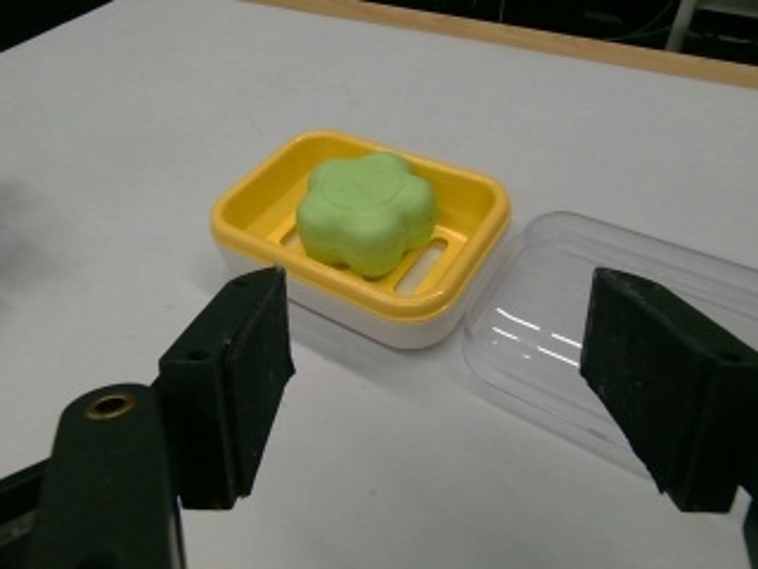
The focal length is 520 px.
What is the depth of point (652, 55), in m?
0.391
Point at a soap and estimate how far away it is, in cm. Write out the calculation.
Pixel: (365, 212)
Edges: (306, 189), (433, 235)
Size in pixels = √((433 - 306)² + (235 - 189)²) = 135 px
True size ≈ 6.3 cm
Distance from the camera = focal length · true size / size in pixels = 520 · 6.3 / 135 = 24.3 cm
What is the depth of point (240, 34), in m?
0.465
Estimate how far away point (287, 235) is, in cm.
27.5
